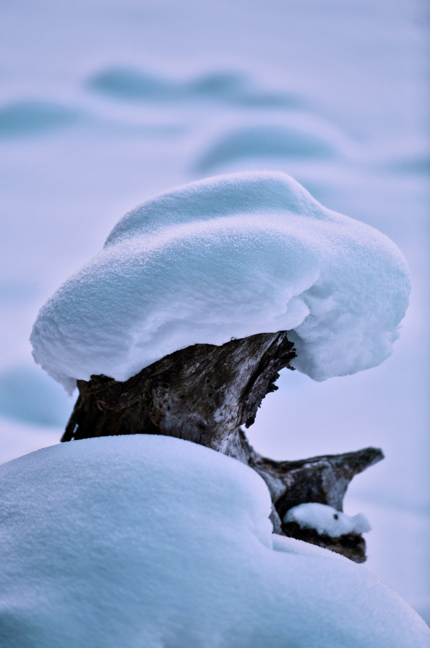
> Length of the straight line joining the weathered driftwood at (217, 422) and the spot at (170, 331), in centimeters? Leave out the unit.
20.2
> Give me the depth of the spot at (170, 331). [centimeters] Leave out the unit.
95.8
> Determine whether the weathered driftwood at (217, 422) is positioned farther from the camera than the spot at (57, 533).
yes
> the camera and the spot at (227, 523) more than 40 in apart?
no
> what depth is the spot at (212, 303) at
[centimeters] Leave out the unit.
94.4
